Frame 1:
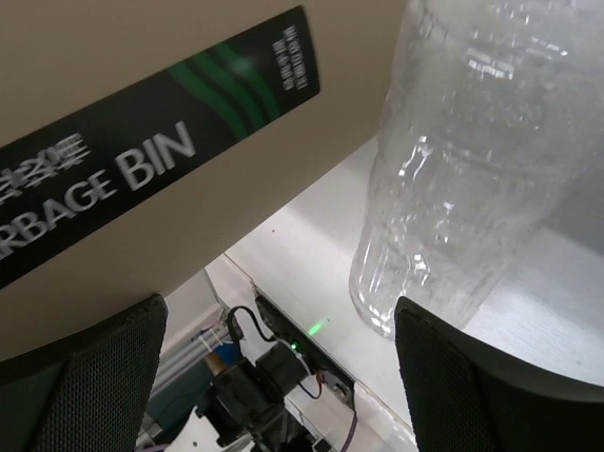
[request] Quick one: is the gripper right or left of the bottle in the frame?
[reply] left
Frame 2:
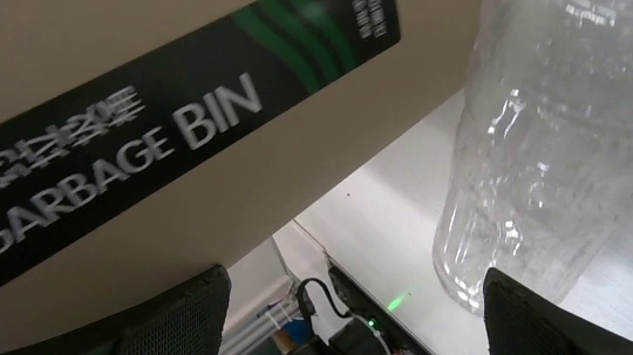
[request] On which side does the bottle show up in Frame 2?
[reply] right
